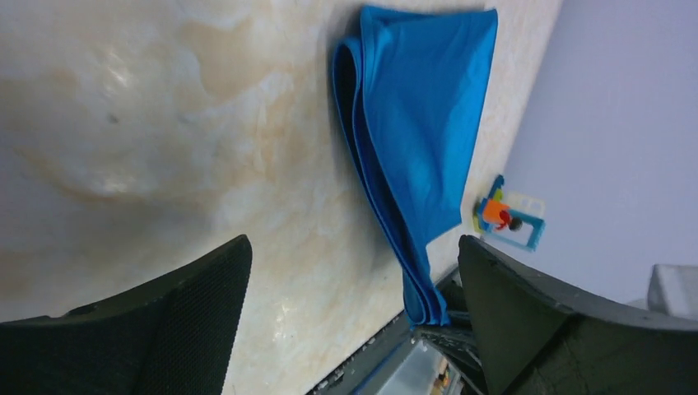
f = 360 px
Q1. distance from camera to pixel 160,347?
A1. Pixel 160,347 sits about 80 millimetres away.

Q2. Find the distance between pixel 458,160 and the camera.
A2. It's roughly 398 millimetres from the lens.

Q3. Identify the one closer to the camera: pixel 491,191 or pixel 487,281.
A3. Pretty sure it's pixel 487,281.

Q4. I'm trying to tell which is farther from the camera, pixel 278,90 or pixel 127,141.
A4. It would be pixel 278,90.

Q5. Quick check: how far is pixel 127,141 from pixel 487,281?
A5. Just about 124 millimetres.

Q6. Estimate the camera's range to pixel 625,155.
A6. Maybe 728 millimetres.

